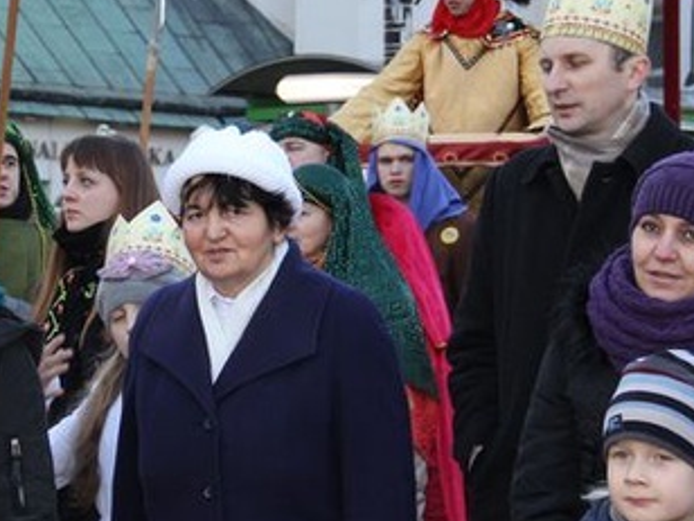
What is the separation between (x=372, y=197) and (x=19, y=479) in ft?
12.3

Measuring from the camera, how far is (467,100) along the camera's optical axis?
10769mm

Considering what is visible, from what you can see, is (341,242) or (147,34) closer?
(341,242)

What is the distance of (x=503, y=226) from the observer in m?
6.64

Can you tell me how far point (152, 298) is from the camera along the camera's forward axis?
6.08m

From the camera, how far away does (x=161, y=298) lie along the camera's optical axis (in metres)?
6.01

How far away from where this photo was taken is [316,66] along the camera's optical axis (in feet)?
70.0

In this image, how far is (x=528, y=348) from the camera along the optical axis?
6567 millimetres

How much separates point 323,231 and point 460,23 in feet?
10.2

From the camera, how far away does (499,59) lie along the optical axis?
421 inches

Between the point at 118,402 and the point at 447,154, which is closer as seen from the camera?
the point at 118,402

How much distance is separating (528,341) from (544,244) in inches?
9.8

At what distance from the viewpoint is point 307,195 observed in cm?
782

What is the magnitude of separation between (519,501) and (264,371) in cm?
62

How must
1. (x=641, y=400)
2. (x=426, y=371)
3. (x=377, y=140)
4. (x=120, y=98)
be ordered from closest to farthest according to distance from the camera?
1. (x=641, y=400)
2. (x=426, y=371)
3. (x=377, y=140)
4. (x=120, y=98)

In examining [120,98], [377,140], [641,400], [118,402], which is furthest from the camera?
[120,98]

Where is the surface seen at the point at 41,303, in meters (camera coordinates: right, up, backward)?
(-0.96, -0.13, -8.08)

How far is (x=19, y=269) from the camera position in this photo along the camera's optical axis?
29.7 ft

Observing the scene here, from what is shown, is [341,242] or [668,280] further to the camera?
[341,242]

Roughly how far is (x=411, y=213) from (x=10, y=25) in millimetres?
1720

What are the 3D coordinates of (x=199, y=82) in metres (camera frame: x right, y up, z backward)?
(-1.41, 1.70, -24.67)

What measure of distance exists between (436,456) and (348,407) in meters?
2.84

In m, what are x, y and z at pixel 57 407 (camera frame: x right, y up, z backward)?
(-0.84, -0.43, -7.49)
